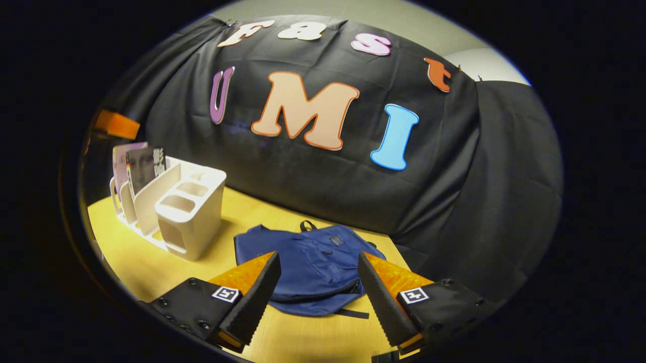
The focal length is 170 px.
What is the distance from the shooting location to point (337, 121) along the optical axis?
60.8 cm

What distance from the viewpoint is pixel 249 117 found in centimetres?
59.6

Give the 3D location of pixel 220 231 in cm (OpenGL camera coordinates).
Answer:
(-30.9, -15.3, -39.2)

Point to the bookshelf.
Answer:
(181, 212)

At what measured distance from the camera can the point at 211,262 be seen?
26.2 cm

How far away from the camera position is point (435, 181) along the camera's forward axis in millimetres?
698

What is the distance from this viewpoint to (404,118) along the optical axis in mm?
610

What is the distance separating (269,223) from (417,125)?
804 millimetres

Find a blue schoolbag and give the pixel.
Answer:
[313, 267]

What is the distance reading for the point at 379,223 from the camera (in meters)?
0.77

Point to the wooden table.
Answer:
(151,262)

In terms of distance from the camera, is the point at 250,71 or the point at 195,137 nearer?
the point at 250,71

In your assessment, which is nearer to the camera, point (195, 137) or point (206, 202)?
point (206, 202)

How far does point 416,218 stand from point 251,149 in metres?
0.91

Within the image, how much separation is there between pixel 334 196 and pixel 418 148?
472 mm

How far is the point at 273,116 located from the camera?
595 millimetres

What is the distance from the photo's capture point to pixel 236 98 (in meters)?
0.56

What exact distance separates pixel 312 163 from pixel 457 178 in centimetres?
79.9

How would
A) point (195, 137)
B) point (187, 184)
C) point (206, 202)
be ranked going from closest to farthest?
point (206, 202) → point (187, 184) → point (195, 137)

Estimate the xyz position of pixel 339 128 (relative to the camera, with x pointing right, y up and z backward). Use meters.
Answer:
(0.062, 0.264, -0.618)
